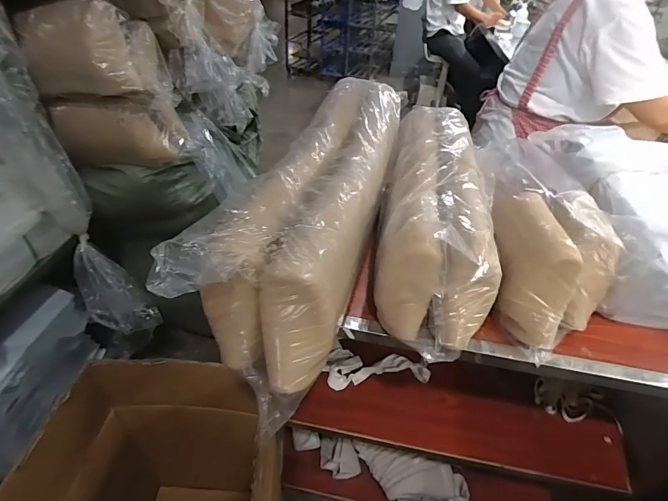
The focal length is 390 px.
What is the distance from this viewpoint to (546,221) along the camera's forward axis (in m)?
0.568

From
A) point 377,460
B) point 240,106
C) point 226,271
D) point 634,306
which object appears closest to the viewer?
point 226,271

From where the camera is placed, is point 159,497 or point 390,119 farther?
point 159,497

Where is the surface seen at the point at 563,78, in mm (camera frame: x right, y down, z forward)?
(565, -426, 969)

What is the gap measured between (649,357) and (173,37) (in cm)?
110.2

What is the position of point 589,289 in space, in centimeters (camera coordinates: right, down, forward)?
(38.2, 5.9, 58.7)

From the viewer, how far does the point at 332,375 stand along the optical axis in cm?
86.9

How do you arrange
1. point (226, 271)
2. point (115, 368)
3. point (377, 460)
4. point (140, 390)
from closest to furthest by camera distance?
point (226, 271) < point (115, 368) < point (140, 390) < point (377, 460)

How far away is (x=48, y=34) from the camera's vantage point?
712 mm

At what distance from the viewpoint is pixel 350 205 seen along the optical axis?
1.805 ft

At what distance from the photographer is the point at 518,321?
1.936 ft

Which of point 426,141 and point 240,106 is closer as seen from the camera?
point 426,141

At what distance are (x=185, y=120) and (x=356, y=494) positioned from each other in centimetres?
112.3

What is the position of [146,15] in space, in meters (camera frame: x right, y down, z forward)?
(-0.393, -0.493, 0.822)

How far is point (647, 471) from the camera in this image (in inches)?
28.51

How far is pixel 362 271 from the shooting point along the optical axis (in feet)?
2.272

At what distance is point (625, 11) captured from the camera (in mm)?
858

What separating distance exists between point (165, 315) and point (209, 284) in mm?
880

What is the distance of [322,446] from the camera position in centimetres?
109.5

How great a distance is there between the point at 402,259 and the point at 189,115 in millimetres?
866

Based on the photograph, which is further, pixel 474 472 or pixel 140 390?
pixel 474 472

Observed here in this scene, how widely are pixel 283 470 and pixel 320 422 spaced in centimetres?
32.1

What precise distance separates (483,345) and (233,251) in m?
0.398
